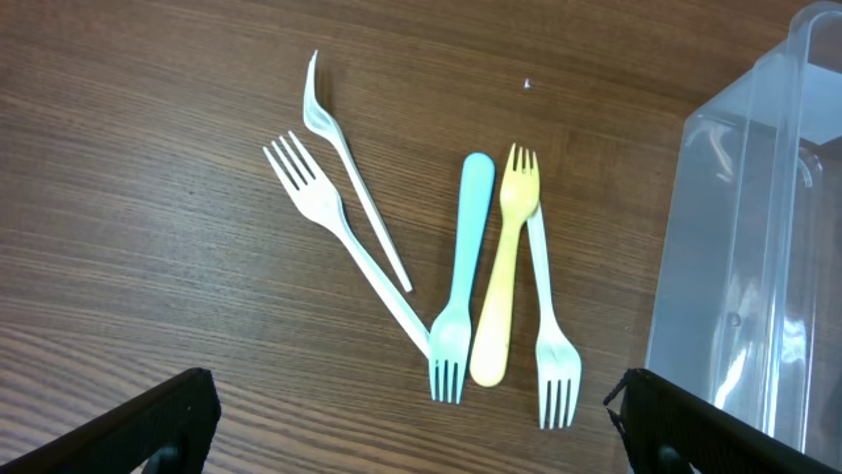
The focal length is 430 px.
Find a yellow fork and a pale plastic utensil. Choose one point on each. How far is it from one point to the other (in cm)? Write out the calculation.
Yellow fork: pixel (521, 183), depth ≈ 28.3 cm
Pale plastic utensil: pixel (451, 327), depth ≈ 26.1 cm
Offset across the image ≈ 10.2 cm
Depth offset = 28.3 − 26.1 = 2.2 cm
Straight-line distance = √(offset across the image² + depth offset²) = √(10.2² + 2.2²) = 10.4 cm
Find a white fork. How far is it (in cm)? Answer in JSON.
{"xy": [559, 361], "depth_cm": 26.2}
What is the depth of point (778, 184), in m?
0.201
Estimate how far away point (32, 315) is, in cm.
24.2
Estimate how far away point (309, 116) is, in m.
0.284
